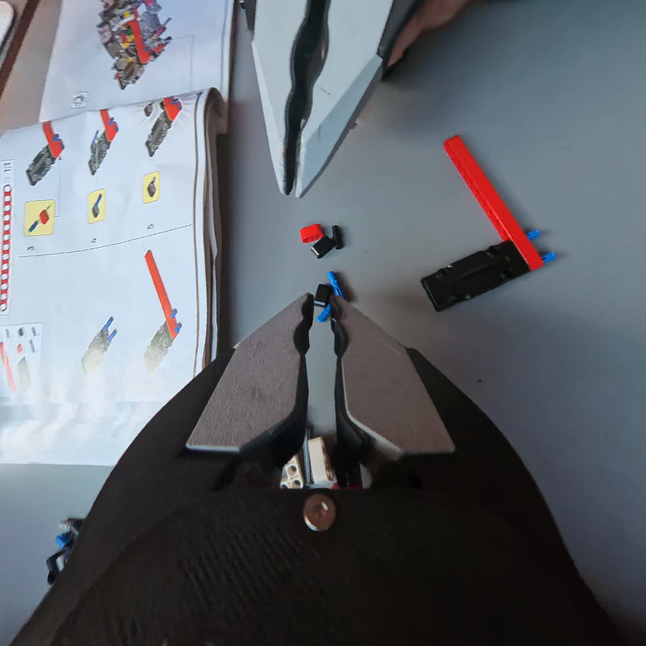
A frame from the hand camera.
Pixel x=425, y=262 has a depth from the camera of 17.6 cm.
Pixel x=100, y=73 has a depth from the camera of 25.2 cm.
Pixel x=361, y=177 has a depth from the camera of 19.4 cm.
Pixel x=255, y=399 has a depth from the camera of 7.6 cm.
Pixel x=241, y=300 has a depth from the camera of 19.4 cm.
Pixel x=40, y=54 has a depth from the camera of 28.1 cm.
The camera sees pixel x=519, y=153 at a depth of 17.7 cm.
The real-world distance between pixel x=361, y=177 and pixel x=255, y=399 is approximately 17.8 cm.
